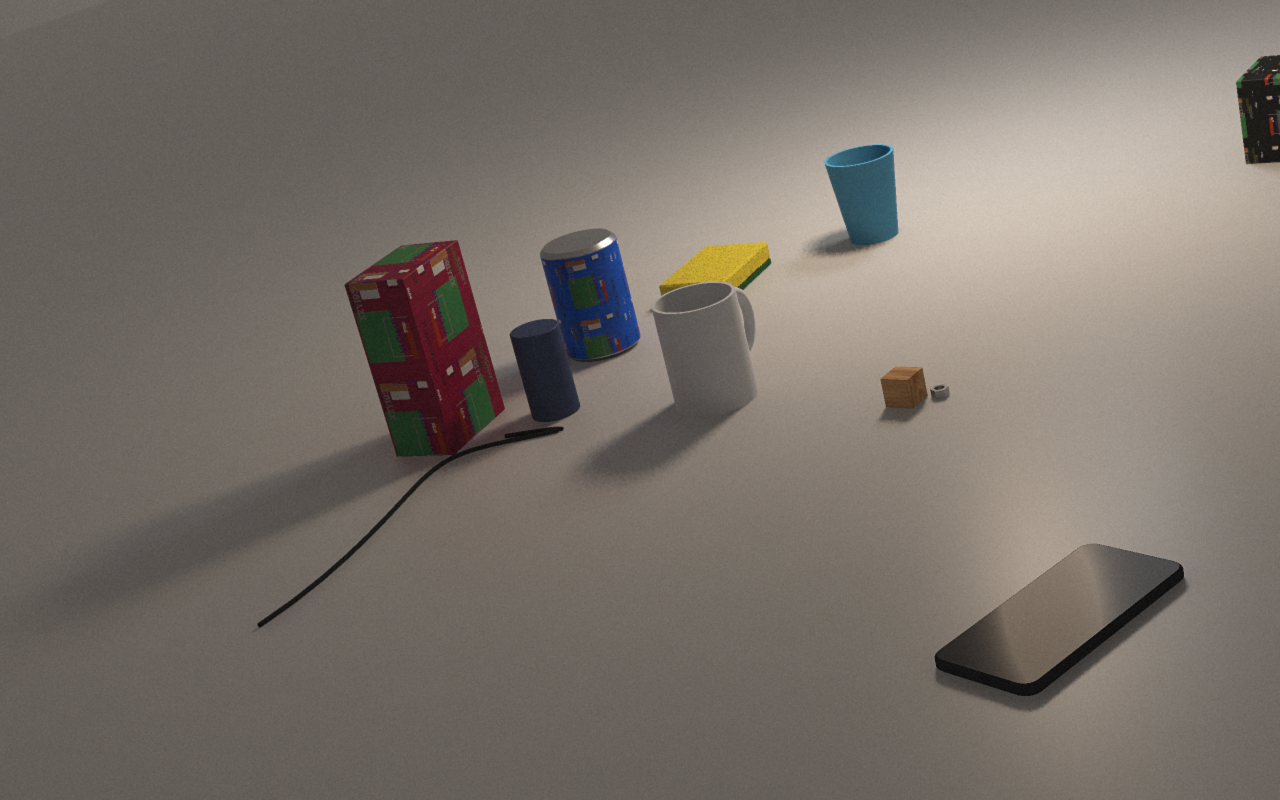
Which is nearer to the camera, would you say: the spot at pixel (x=96, y=43) or the cylinder at (x=545, y=370)? Return JSON.
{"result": "cylinder at (x=545, y=370)"}
Not the pixel distance, the real one: how far is the cylinder at (x=545, y=370) from the box at (x=425, y=348), in metres? No need to be exact. Return JSON.
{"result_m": 0.1}
Estimate the camera's range to the spot at pixel (x=1021, y=673). (Unit: metres) No need to be exact. Return JSON.
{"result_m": 1.1}
Can you tell me whether the box at (x=425, y=348) or the sponge at (x=721, y=266) is closer to the camera? Return JSON.
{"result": "box"}
How far does the camera sit from the block at (x=904, y=387), in metres? No need to be exact. Return JSON.
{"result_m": 1.5}
Would you say the spot at pixel (x=1103, y=733) is behind the spot at pixel (x=852, y=211), depth-wise, from the camera's view? Return JSON.
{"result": false}
Compute the norm of the vector from the block at (x=904, y=387) to the sponge at (x=721, y=266). (Unit: metres) No need to be exact. Return JSON.
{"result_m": 0.4}
